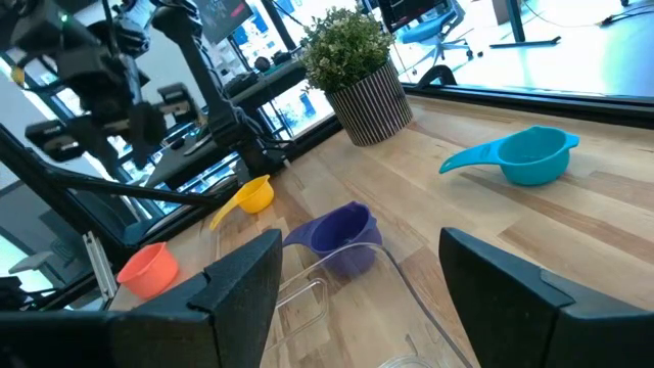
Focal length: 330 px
### Is the surface at (322, 82) at less than 1200 mm from the camera?
Yes

### Find which of the surface at (58, 227) and the surface at (349, 234) lies farther from the camera.
The surface at (58, 227)

### How far back from the lens is the surface at (91, 89) (millimeters)?
About 384 mm

### The surface at (249, 80) is less than 700 mm from camera, true?
No

### Need depth of the surface at (111, 96) from the camera. Measure in millimeters.
About 397 mm

